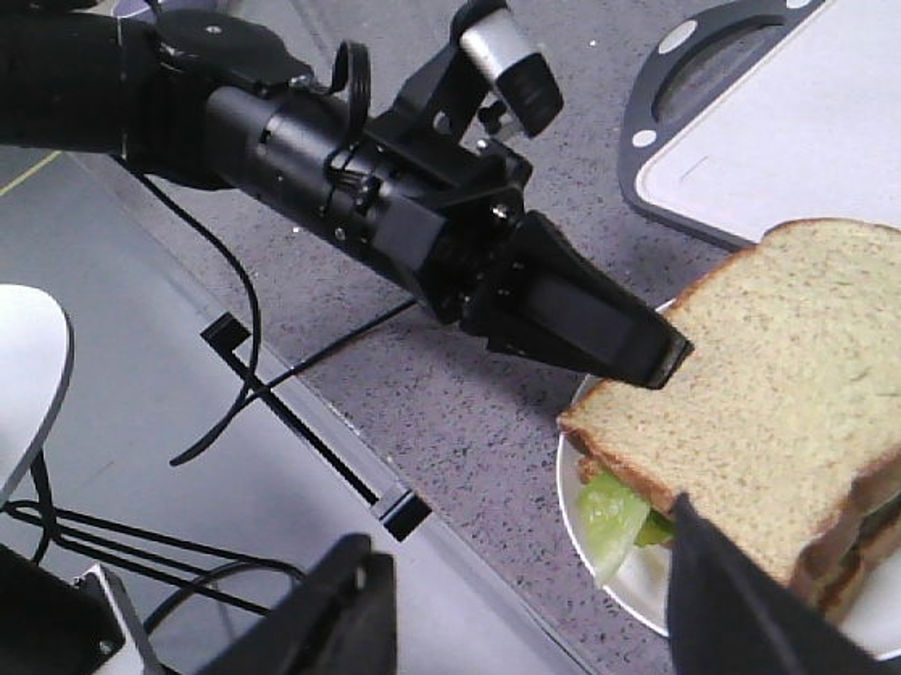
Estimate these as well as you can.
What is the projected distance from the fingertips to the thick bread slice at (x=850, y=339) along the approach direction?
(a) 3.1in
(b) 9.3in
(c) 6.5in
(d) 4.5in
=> c
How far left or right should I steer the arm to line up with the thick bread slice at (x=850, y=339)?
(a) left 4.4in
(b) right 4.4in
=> b
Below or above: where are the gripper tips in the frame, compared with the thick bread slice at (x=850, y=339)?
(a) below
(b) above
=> a
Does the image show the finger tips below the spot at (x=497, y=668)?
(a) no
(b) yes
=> a
